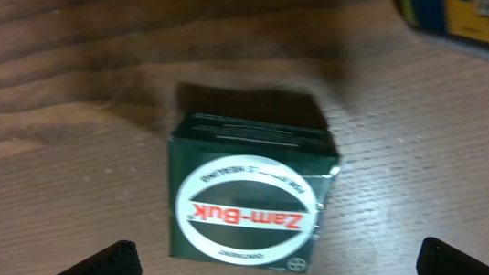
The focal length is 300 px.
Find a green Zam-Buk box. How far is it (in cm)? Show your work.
Pixel: (253, 168)
Edge pixels: (170, 183), (324, 203)
Size in pixels = √((324 − 170)² + (203 − 183)²) = 155 px
Physical size ≈ 5.9 cm
Distance = focal length × physical size / size in pixels = 300 × 5.9 / 155 = 11.4 cm
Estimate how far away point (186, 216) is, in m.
0.116
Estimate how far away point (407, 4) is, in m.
0.098
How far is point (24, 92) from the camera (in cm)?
12.3
